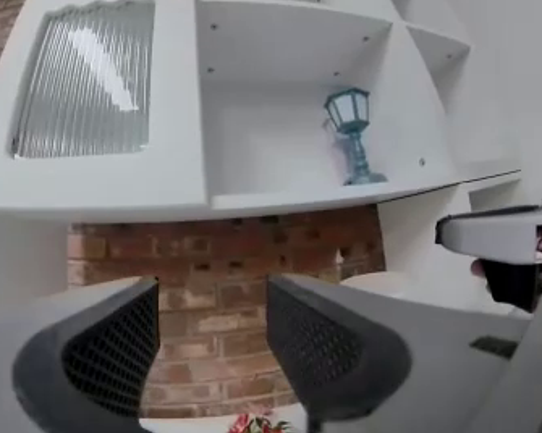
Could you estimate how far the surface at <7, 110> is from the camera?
From the lens, the surface at <7, 110> is about 16.8 cm away.
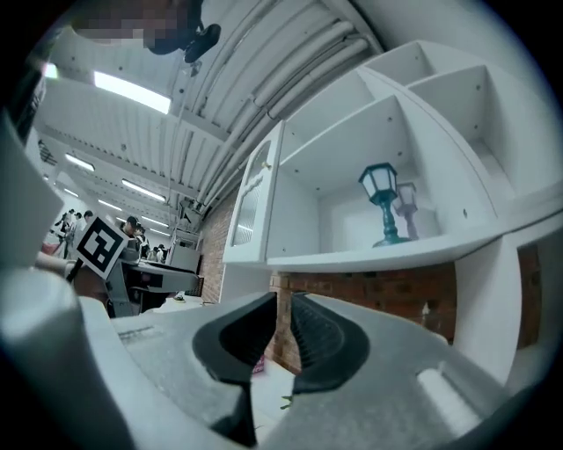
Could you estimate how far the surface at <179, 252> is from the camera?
From the lens, the surface at <179, 252> is about 200.6 cm away.
